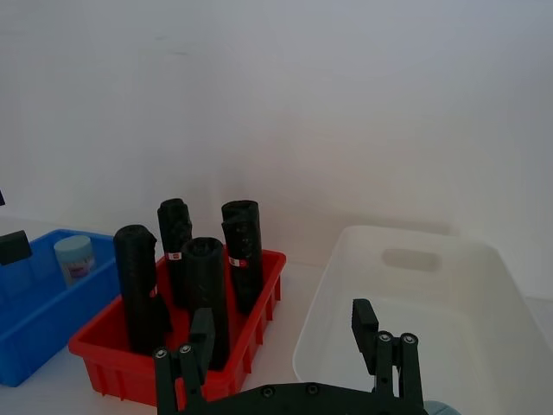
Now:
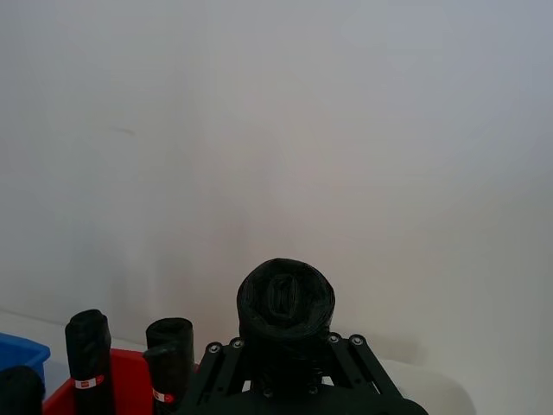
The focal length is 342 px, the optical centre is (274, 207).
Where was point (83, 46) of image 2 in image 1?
out of view
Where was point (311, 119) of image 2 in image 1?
[348, 23]
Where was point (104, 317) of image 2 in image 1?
[185, 205]
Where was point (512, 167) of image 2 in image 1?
[540, 45]
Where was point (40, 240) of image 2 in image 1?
[115, 165]
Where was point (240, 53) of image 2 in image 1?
out of view
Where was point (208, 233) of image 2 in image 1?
[260, 141]
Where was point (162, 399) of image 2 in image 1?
[237, 264]
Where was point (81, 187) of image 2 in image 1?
[146, 112]
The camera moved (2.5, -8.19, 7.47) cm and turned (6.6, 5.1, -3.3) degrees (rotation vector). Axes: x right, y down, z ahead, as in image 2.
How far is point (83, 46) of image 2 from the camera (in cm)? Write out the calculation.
Same point in image 1: out of view, so can't triangulate
Estimated depth ~ 45.9 cm
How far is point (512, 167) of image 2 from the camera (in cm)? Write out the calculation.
Same point in image 1: (540, 45)
Lens distortion: small
Without the rotation = (540, 45) rotated by (-6.6, -5.1, 3.3) degrees = (491, 112)
Disparity in y = 112 - 167 = -55 px
Pixels from centre = 112 - 207 = -95 px
Depth = (focal length * move down - pixels from centre * move ahead) / disparity = (342 * (-8.19) - (-95) * 7.47) / (-55) = (-2800.98 - (-709.65)) / (-55) = -2091.33 / (-55) = 38.0 cm
